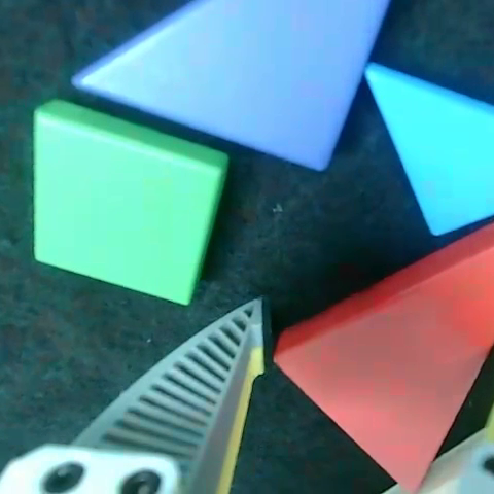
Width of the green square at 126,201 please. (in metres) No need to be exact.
0.03 metres or so.
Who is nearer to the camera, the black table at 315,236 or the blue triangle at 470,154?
Closer: the blue triangle
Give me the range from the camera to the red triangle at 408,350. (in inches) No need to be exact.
Depth: 4 inches.
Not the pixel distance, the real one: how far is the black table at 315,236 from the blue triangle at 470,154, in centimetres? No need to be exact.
My estimate is 4 centimetres.
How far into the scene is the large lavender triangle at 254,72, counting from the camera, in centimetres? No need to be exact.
It's roughly 8 centimetres from the lens.
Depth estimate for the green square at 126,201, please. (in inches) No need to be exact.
Roughly 4 inches from the viewpoint.
